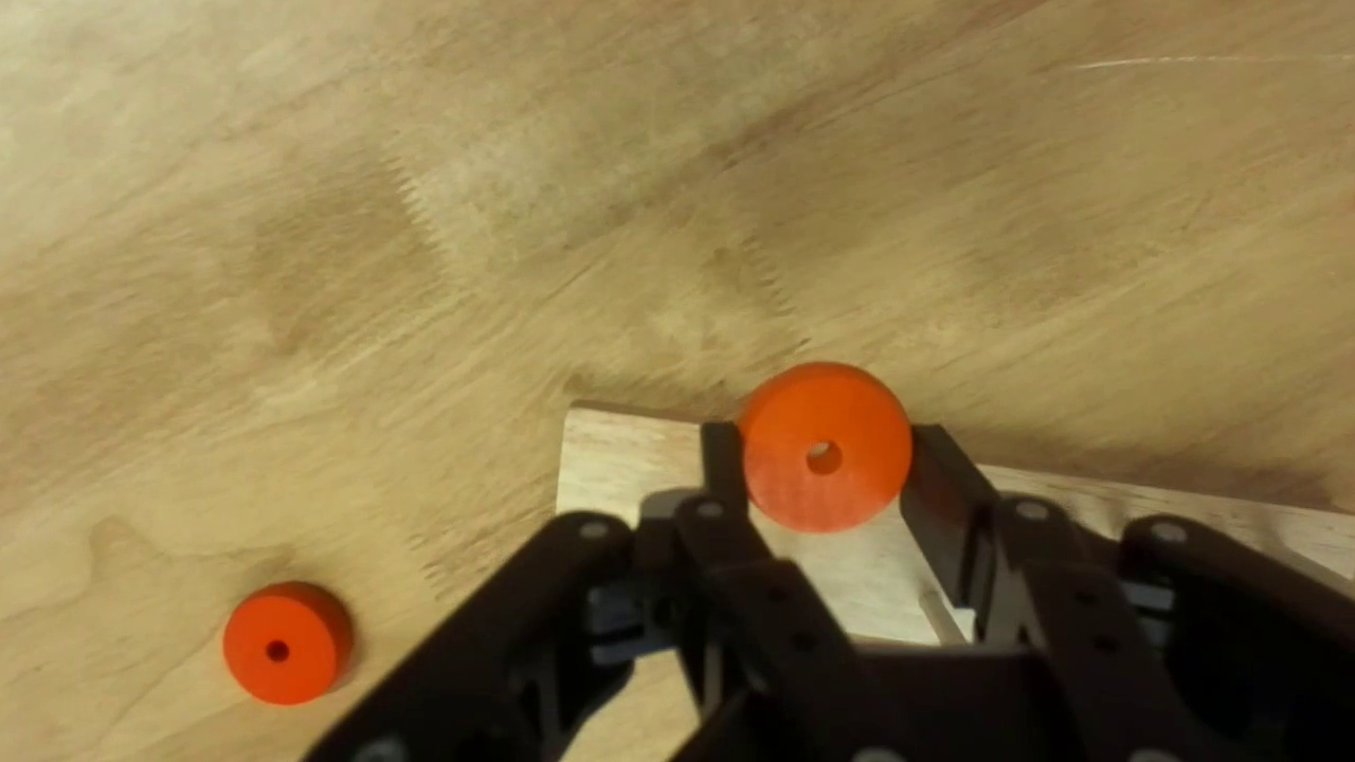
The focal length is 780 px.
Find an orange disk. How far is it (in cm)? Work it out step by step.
Location: (826, 430)
Edge pixels: (817, 363), (836, 531)
Size in the image = √((836 - 817)² + (531 - 363)²) = 169 px
True size ≈ 3.6 cm
Depth = focal length · true size / size in the image = 780 · 3.6 / 169 = 16.6 cm
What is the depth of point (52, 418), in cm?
23.7
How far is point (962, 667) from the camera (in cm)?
9.3
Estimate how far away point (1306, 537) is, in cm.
21.5
